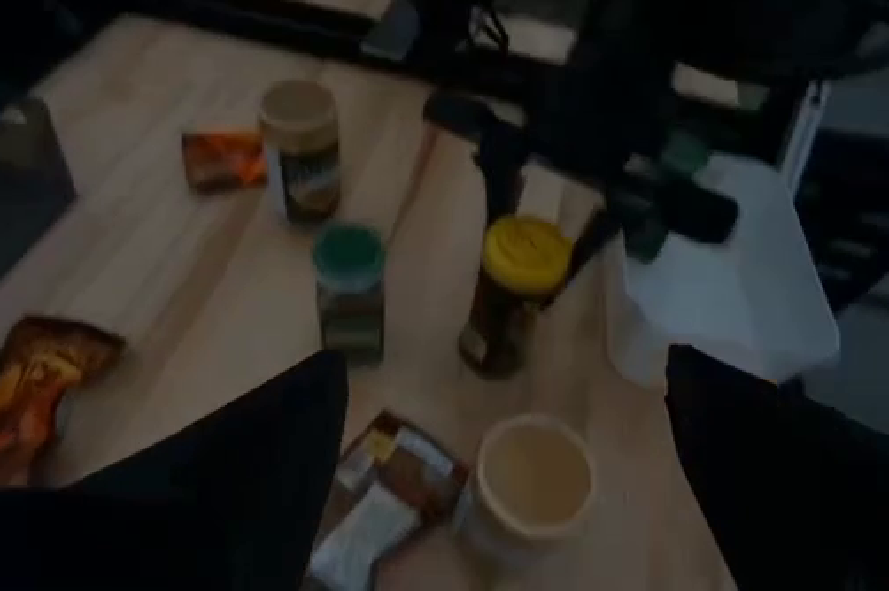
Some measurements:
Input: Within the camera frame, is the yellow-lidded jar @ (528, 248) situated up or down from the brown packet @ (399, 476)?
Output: up
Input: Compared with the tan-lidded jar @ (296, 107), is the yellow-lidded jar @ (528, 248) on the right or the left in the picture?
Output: right
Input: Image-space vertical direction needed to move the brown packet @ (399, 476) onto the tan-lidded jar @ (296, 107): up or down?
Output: up
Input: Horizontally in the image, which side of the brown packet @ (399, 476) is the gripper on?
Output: right
